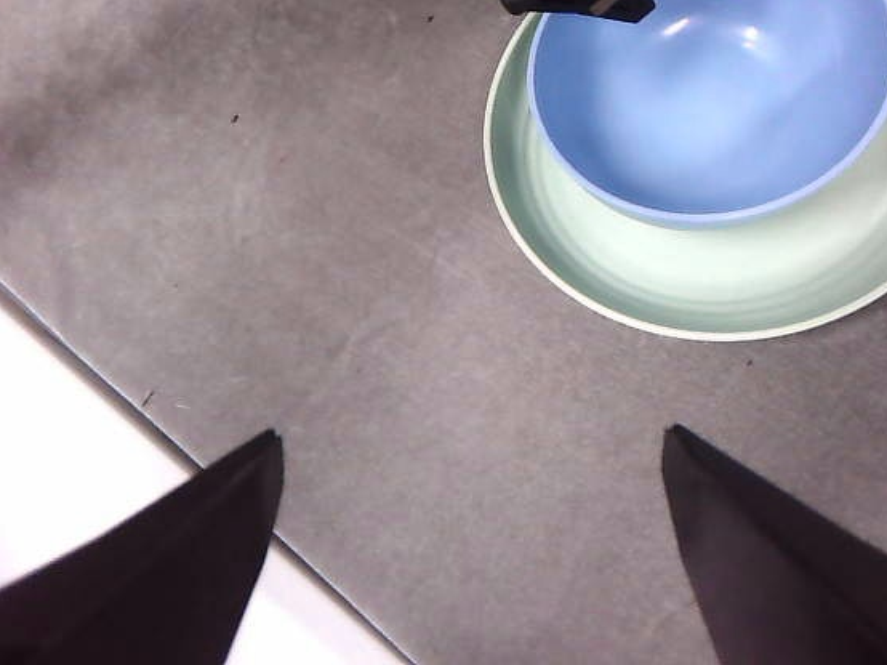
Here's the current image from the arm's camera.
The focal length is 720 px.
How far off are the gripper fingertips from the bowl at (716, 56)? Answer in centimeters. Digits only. 28.0
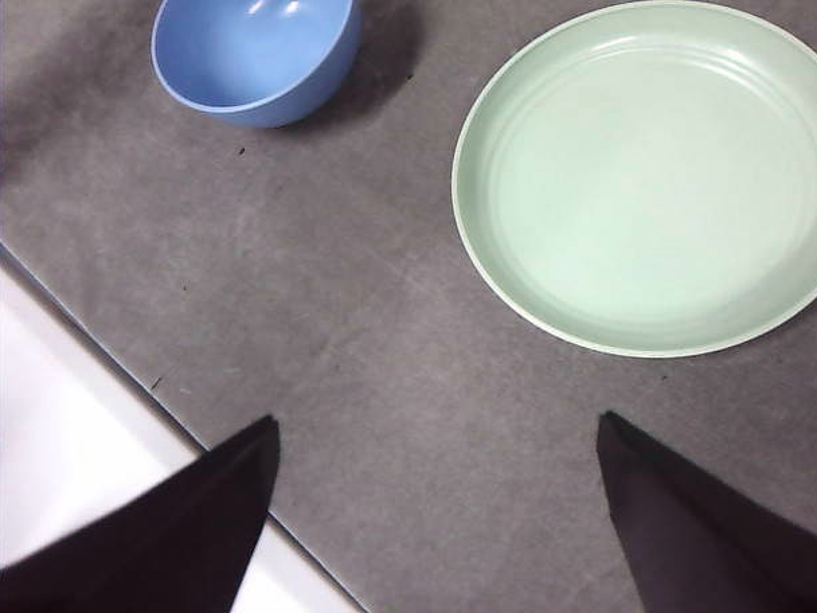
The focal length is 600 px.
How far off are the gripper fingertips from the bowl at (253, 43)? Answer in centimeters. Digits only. 38.3
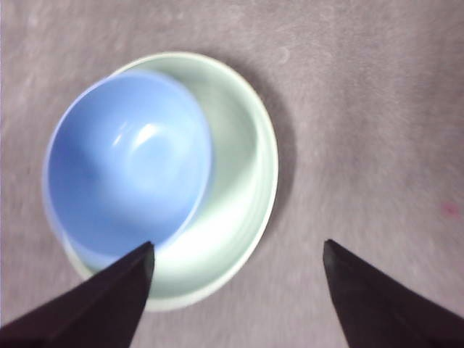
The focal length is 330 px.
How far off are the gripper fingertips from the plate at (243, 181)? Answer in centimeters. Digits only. 14.5
